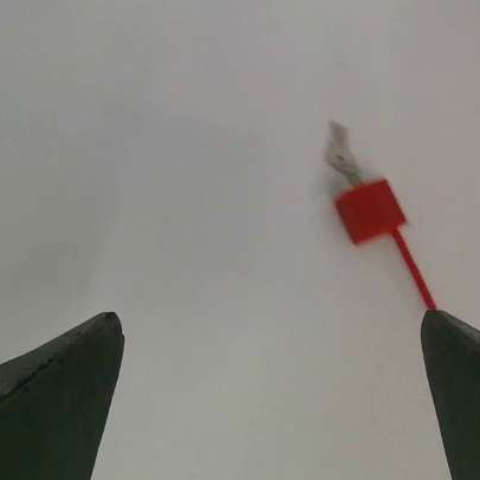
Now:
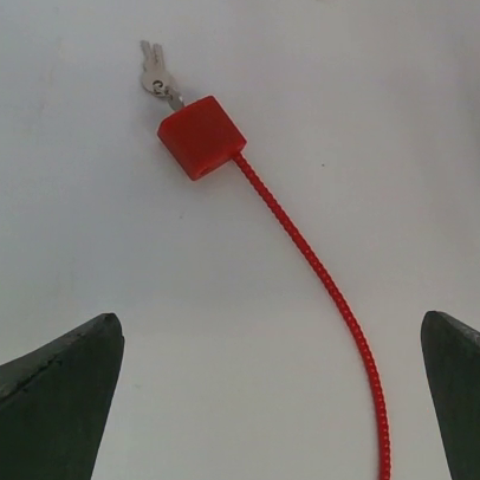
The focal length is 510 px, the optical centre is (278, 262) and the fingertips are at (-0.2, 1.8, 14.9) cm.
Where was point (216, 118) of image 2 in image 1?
[385, 198]
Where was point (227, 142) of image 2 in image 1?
[390, 219]
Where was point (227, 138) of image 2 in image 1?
[391, 216]
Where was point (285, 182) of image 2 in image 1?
[431, 263]
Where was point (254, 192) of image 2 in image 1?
[405, 265]
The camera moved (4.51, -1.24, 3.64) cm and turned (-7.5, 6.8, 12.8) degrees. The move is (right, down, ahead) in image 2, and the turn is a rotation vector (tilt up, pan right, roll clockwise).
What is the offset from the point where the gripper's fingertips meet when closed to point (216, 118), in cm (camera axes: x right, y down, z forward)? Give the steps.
In image 1: (385, 198)
Lens distortion: small
With the camera's turn undone = (385, 198) rotated by (7.5, -6.8, -12.8) degrees = (301, 115)
Disparity in x = 301 - 216 = 85 px
Pixels from centre = 301 - 278 = 23 px
Depth = (focal length * move right - pixels from centre * move ahead) / disparity = (510 * 4.51 - 23 * 3.64) / 85 = (2300.1 - 83.72) / 85 = 2216.38 / 85 = 26.1 cm
Right of the camera = (x - centre x) * depth / focal length = (216 - 278) * 26.1 / 510 = -3.2 cm
Down from the camera = (y - centre y) * depth / focal length = (118 - 262) * 26.1 / 510 = -7.4 cm
From the fingertips = (right, down, depth) - fingertips = (-3.2, -7.4, 26.1) - (-0.2, 1.8, 14.9) = (-3.0, -9.2, 11.2) cm
Between the fingers? no
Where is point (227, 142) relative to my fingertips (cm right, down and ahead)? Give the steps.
In image 1: (390, 219)
Lens distortion: small
With the camera's turn undone = (390, 219) rotated by (7.5, -6.8, -12.8) degrees = (310, 135)
Disparity in x = 310 - 227 = 83 px
Pixels from centre = 310 - 278 = 32 px
Depth = (focal length * move right - pixels from centre * move ahead) / disparity = (510 * 4.51 - 32 * 3.64) / 83 = (2300.1 - 116.48) / 83 = 2183.62 / 83 = 26.3 cm
Right of the camera = (x - centre x) * depth / focal length = (227 - 278) * 26.3 / 510 = -2.6 cm
Down from the camera = (y - centre y) * depth / focal length = (142 - 262) * 26.3 / 510 = -6.2 cm
From the fingertips = (right, down, depth) - fingertips = (-2.6, -6.2, 26.3) - (-0.2, 1.8, 14.9) = (-2.4, -8.0, 11.4) cm
Between the fingers? no
